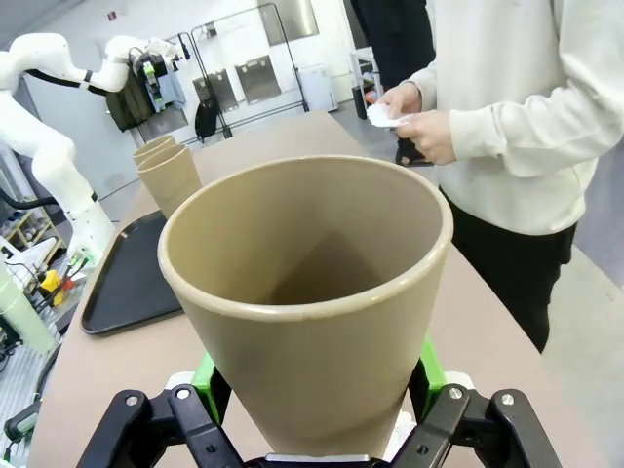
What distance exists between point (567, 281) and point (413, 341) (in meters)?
1.655

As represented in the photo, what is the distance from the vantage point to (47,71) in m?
0.727

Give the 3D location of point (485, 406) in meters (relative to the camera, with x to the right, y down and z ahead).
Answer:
(0.051, 0.048, 0.090)

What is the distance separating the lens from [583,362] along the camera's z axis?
996mm

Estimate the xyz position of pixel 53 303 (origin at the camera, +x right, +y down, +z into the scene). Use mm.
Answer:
(-761, 166, 830)

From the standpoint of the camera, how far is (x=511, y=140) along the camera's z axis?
0.415 meters

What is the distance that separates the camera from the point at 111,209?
362.3 cm

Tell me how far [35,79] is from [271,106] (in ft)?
10.109

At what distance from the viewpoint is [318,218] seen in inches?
5.29

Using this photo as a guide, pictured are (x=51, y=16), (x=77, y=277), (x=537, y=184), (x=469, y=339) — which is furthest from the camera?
(x=51, y=16)

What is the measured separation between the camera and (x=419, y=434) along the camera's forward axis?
7.8 cm

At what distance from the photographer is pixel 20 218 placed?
8.288 ft

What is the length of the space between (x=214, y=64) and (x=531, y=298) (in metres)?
4.080

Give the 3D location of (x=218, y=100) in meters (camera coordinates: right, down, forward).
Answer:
(-1.134, -1.744, 3.898)

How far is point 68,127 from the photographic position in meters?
3.434

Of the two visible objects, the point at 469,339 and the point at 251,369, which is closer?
the point at 251,369

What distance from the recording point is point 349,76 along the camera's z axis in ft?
13.338

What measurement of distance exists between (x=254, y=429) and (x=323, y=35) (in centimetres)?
436.2

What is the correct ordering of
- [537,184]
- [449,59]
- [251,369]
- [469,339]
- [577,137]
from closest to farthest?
[251,369] < [469,339] < [577,137] < [537,184] < [449,59]

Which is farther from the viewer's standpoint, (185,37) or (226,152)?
(185,37)

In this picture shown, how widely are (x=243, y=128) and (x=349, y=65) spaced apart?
5.038ft

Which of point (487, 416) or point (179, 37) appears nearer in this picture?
point (487, 416)

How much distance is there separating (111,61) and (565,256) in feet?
4.128
